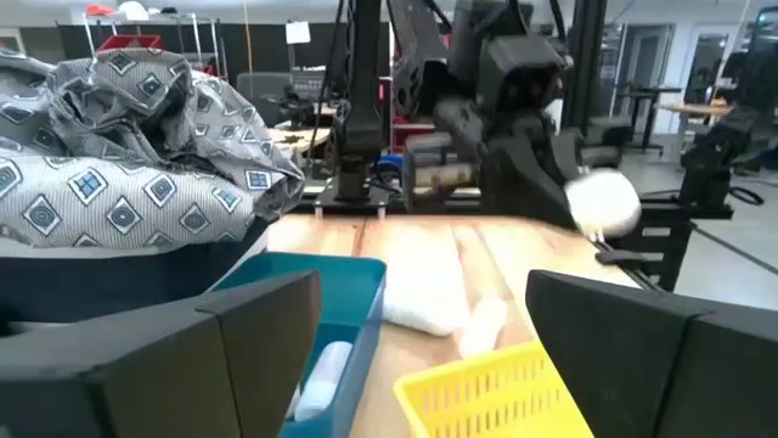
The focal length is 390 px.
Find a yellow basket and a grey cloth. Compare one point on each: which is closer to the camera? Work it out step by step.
Yellow basket: at (495, 394), depth ≈ 24.3 cm
Grey cloth: at (144, 164), depth ≈ 27.0 cm
Compare the depths: 24.3 < 27.0
Answer: yellow basket
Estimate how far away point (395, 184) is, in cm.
78.1
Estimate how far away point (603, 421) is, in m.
0.081
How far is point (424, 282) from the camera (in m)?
0.451
